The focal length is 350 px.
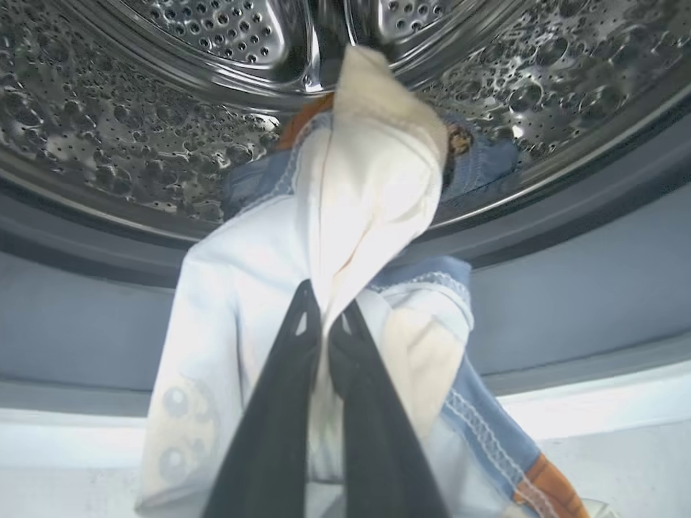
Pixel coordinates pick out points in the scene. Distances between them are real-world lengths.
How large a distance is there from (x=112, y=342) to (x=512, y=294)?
0.186 metres

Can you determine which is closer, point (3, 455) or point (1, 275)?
point (1, 275)

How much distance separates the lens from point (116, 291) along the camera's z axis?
0.162 meters

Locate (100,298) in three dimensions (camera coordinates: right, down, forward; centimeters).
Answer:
(-11.3, 1.8, 15.7)

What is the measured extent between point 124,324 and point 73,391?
1.33 inches

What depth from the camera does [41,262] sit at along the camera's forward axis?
141 mm

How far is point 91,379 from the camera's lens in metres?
0.151

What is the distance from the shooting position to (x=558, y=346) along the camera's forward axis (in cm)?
14.9

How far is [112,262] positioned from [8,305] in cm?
4.1

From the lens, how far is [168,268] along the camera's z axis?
0.573 ft

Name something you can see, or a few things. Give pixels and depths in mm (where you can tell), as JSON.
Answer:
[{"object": "clothes", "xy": [381, 188]}, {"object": "grey gasket", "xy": [21, 324], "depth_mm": 134}, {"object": "perforated steel drum", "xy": [92, 137]}]

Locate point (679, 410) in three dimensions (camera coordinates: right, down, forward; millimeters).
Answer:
(165, 75, 171)

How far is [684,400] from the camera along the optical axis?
16.6 centimetres

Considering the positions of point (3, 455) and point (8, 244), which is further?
point (3, 455)

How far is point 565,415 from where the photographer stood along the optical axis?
0.655 feet

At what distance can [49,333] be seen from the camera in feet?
0.464

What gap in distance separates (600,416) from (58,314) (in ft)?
0.899
